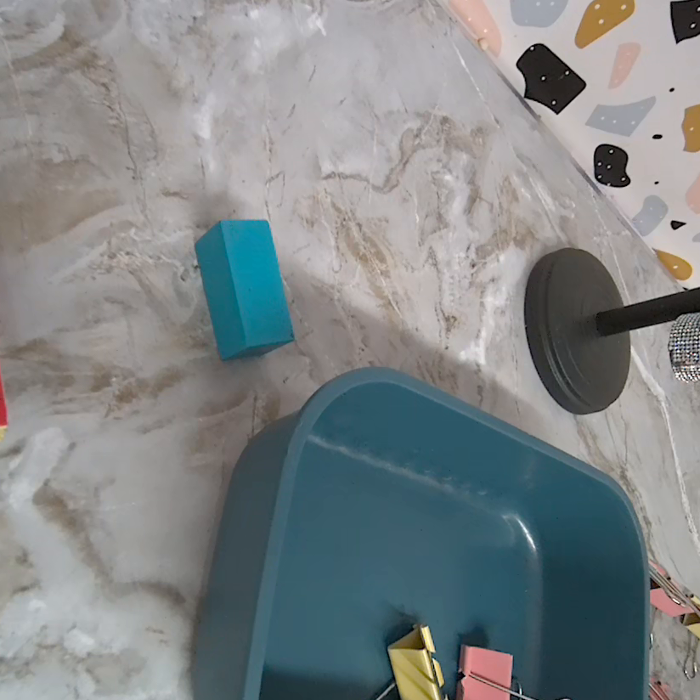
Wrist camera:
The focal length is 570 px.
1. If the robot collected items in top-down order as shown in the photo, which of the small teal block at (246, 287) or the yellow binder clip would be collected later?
The yellow binder clip.
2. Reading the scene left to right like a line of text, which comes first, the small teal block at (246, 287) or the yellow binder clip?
The small teal block.
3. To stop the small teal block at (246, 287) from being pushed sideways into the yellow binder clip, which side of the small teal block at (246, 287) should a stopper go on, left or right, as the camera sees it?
Right.
